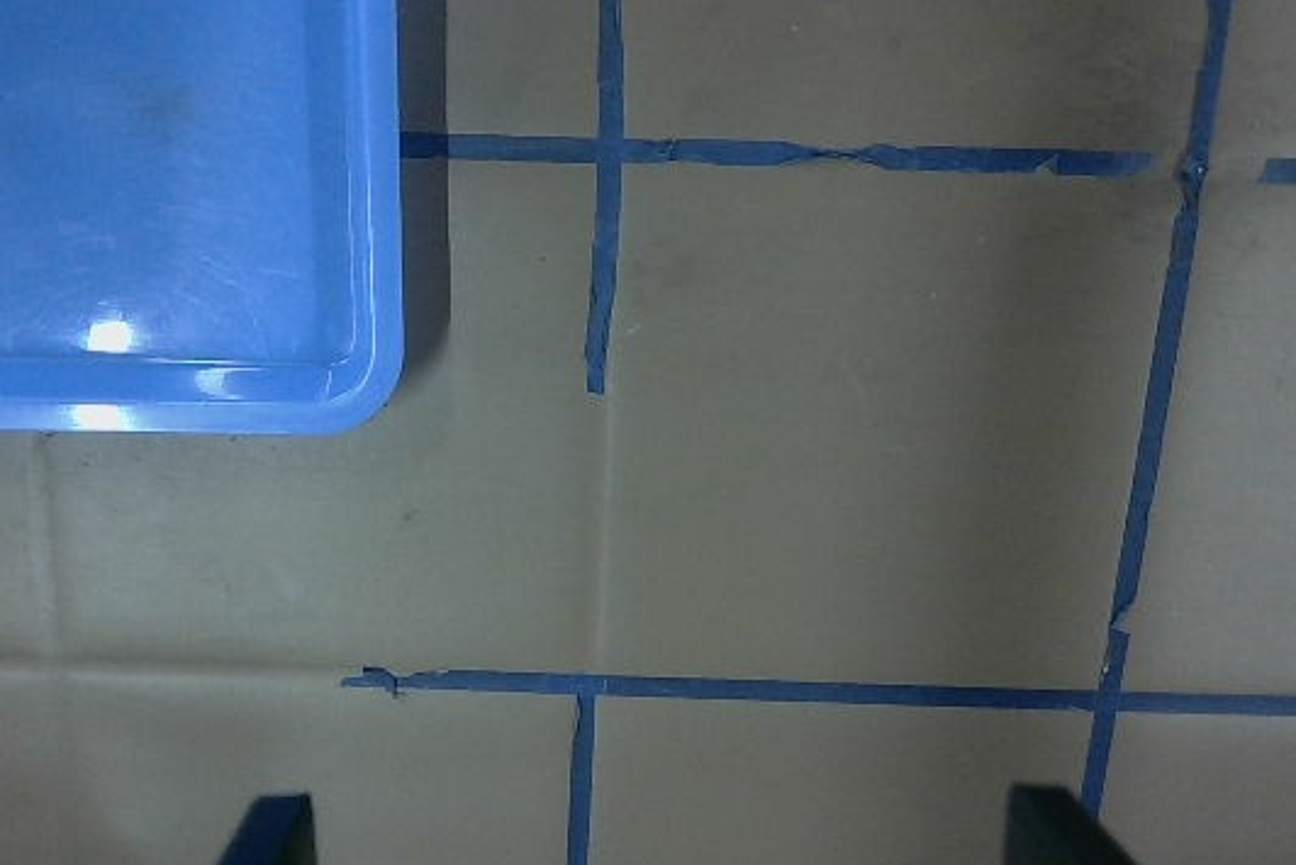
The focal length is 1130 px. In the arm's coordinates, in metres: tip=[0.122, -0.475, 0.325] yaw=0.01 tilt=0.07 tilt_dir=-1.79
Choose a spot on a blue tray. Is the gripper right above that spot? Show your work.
Blue tray: at (91, 52)
Spot straight below the gripper: (612, 401)
Error right in the image ≈ -0.207 m
Error up in the image ≈ 0.148 m
Image right, in the arm's axes = (cos(yaw), sin(yaw)) = (cos(0.01), sin(0.01)) = (1.000, 0.010)
Image up, in the arm's axes = (-sin(yaw), cos(yaw)) = (-0.010, 1.000)
Move = error right × image right + error up × image up = -0.207 × (1.000, 0.010) + 0.148 × (-0.010, 1.000) = (-0.208, 0.146) m
Target = tip + move = (0.122, -0.475) + (-0.208, 0.146) = (-0.086, -0.329) m
Distance to move = √((-0.208)² + 0.146²) = 0.254 m
Lined up (within 0.02 m)? 0.254 ≥ 0.02, so no
